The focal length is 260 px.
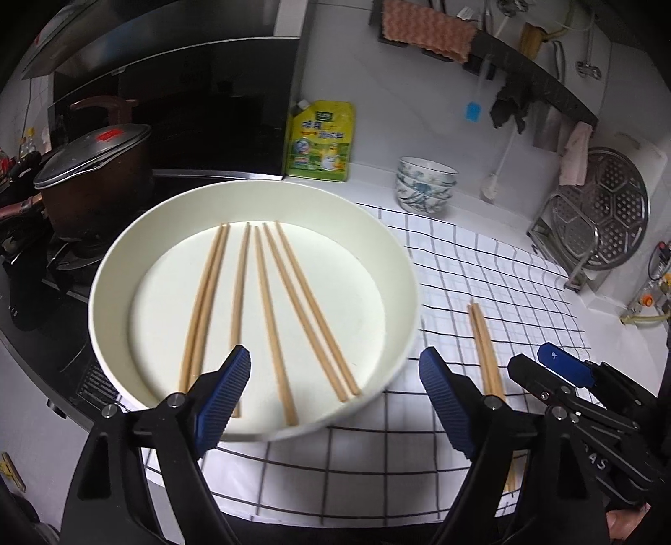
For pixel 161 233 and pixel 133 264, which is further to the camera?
pixel 161 233

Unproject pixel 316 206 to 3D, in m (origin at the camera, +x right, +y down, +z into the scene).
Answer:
(-0.023, -0.093, 0.311)

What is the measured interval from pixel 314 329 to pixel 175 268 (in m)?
0.169

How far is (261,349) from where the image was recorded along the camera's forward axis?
204 millimetres

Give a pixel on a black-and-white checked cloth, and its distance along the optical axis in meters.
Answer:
(482, 260), 0.411 meters

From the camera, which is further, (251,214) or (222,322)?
(251,214)

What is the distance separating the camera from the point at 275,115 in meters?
0.397

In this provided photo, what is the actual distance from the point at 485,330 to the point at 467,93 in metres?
0.480

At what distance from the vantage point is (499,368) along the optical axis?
10.02 inches

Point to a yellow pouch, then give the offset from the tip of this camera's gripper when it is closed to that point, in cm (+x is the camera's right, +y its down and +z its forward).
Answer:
(321, 143), offset (-2.8, -32.2, 35.0)

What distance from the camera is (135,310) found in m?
0.197

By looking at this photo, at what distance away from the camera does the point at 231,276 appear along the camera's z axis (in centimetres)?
25.4

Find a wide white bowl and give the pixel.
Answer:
(252, 189)

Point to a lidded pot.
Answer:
(92, 168)

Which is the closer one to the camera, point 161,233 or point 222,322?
point 222,322

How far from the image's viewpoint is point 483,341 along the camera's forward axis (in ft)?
0.913

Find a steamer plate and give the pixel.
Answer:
(600,210)

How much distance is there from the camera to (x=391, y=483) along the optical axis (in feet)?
0.507

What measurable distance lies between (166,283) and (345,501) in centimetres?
26.3

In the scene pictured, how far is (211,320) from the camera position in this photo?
212 mm

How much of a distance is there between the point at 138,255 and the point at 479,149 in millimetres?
657

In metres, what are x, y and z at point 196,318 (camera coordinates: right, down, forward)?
(-0.125, 0.034, 0.206)
